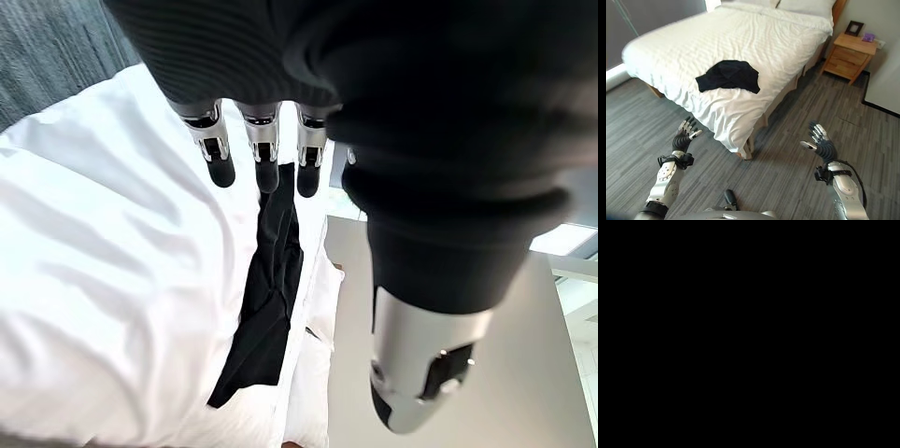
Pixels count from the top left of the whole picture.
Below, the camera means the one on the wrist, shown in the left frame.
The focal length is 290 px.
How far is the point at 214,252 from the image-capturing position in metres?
0.300

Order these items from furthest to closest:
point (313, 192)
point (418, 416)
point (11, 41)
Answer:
point (11, 41) > point (313, 192) > point (418, 416)

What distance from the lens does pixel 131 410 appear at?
262 mm

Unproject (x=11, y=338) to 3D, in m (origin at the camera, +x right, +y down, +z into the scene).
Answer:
(-0.189, 0.064, 0.187)

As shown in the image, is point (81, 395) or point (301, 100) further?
point (81, 395)

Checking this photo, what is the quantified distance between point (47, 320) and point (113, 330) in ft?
0.138

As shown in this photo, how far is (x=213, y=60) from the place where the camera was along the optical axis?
0.069 m

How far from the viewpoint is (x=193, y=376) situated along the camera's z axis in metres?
0.321

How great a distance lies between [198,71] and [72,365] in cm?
23.6

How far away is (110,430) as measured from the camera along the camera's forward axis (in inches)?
10.01

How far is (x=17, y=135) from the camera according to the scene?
0.279m

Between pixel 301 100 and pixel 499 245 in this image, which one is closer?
pixel 499 245

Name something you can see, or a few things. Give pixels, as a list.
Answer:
- dark strip (266, 298)

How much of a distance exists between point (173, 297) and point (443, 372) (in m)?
0.245

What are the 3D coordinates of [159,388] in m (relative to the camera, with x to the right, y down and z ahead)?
(-0.138, 0.142, 0.280)

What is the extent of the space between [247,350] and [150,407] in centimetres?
14.1

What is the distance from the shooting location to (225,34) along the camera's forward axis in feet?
0.201

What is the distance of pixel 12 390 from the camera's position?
0.189 m
